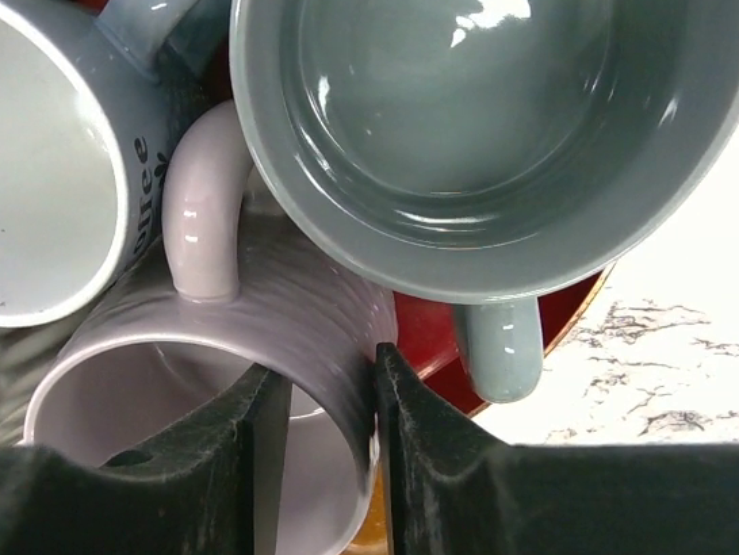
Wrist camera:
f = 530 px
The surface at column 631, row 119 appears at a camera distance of 4.3 inches.
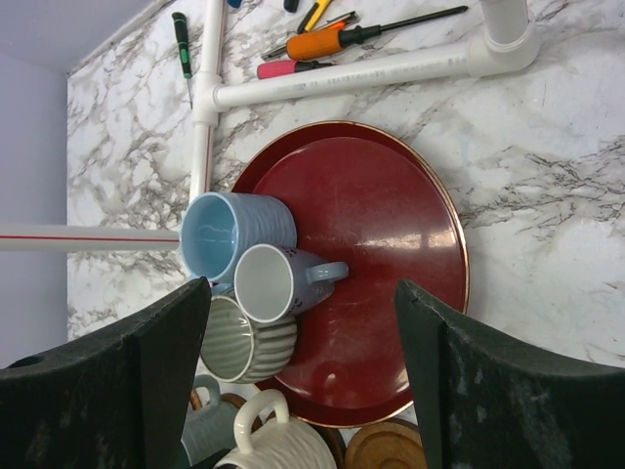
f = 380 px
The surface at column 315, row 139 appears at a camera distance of 16.4 inches.
